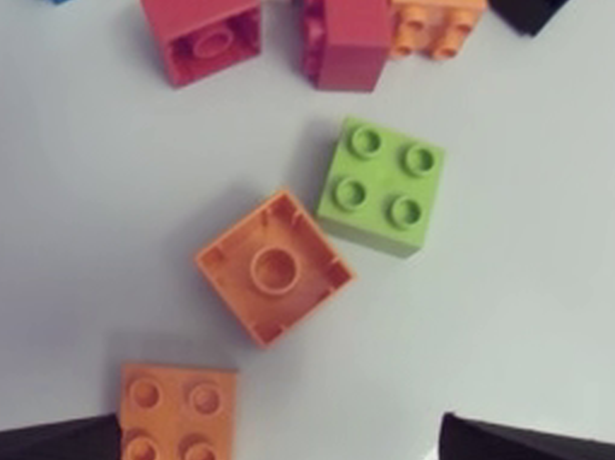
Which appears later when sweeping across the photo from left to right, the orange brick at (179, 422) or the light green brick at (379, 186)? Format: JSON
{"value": "the light green brick"}
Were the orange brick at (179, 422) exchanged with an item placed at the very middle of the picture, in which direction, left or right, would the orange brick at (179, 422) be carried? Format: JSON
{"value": "right"}
